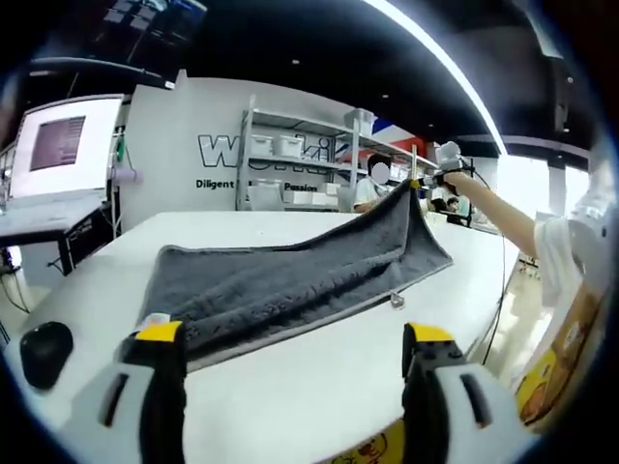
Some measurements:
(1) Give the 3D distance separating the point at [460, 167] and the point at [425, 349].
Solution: Roughly 21.2 in.
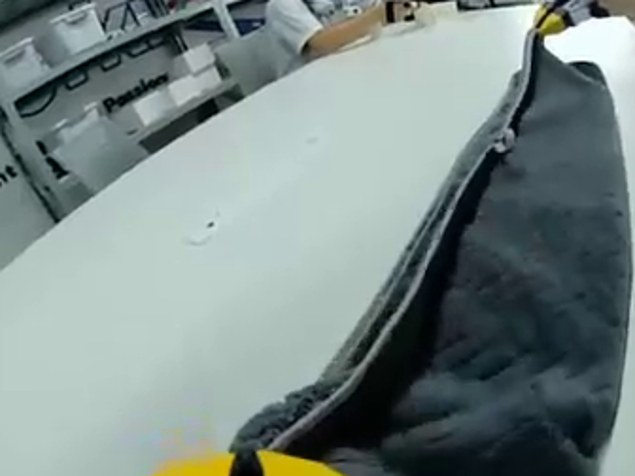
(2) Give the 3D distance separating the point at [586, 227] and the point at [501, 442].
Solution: Roughly 6.8 in.
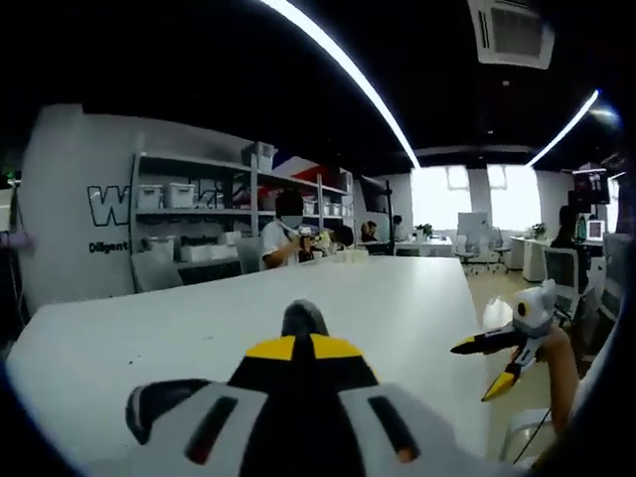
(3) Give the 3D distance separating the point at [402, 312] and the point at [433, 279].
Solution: Roughly 19.1 in.
